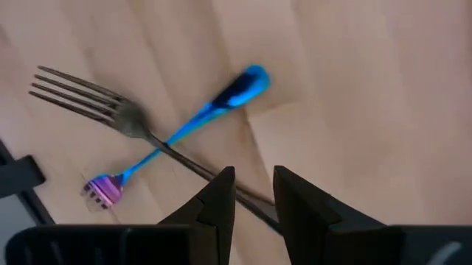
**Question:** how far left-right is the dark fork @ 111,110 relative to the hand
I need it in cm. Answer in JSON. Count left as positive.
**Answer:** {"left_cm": 9.6}

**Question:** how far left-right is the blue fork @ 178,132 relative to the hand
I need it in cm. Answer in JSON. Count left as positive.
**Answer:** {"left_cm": 4.9}

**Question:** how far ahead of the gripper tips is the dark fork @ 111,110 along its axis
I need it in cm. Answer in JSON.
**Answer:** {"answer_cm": 6.5}

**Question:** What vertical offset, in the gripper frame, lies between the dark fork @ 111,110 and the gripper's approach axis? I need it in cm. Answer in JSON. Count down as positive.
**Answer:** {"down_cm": -1.3}

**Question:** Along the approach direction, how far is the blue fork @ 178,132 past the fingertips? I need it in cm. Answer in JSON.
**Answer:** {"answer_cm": 5.8}

